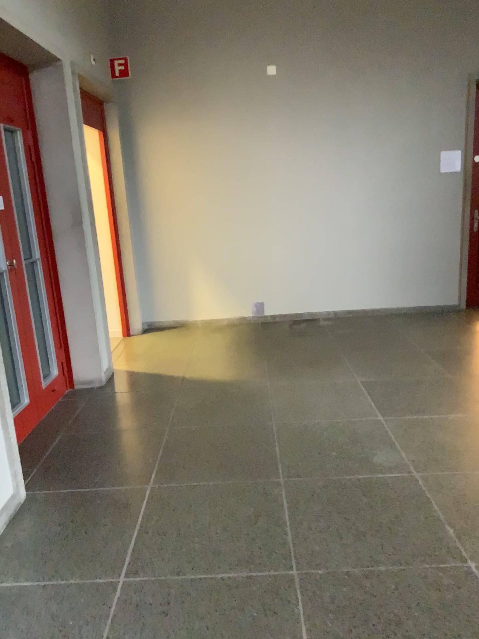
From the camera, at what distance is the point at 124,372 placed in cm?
443

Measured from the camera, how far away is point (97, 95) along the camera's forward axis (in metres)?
4.88

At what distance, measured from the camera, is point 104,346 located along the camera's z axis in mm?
4309

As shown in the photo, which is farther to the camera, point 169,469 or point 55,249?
point 55,249

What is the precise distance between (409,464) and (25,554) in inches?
74.8

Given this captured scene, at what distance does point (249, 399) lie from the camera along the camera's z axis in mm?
3766

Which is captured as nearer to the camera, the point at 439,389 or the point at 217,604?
the point at 217,604

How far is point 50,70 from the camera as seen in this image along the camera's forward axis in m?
3.65

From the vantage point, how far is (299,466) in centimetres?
283

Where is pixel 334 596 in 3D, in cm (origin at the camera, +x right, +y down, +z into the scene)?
(35, 104, 193)

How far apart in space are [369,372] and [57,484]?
245 centimetres

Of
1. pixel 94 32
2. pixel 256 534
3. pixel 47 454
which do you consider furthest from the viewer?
pixel 94 32

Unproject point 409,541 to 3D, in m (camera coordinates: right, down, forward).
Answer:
(0.71, 0.95, 2.20)

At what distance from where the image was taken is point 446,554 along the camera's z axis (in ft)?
6.95

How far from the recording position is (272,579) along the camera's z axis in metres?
2.03

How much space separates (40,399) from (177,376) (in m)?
1.08

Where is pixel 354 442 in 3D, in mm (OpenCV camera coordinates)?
(672, 750, 3061)

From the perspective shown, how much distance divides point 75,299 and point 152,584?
2.53 metres

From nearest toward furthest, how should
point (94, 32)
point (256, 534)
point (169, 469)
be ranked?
point (256, 534)
point (169, 469)
point (94, 32)

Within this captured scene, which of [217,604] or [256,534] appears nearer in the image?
[217,604]

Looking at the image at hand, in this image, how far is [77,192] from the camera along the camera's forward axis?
13.1 feet

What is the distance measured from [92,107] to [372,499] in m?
4.12

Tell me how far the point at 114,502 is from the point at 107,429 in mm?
855
